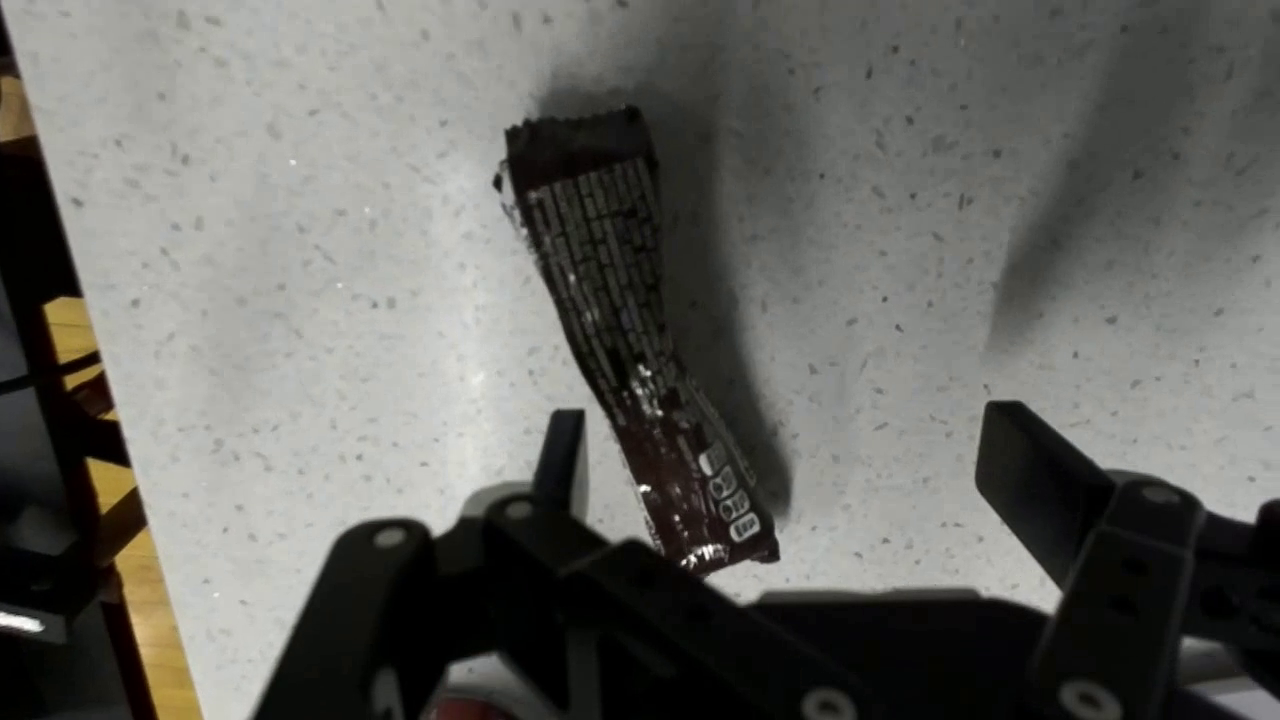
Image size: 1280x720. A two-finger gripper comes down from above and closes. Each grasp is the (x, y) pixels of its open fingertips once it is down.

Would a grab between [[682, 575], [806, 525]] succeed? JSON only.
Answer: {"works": false, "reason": "off_balance"}

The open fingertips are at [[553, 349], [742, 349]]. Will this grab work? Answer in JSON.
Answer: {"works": true}

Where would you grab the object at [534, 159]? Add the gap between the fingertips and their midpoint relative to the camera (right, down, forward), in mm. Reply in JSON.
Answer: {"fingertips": [[563, 387], [739, 338]], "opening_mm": 46, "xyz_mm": [1, 3, 182]}

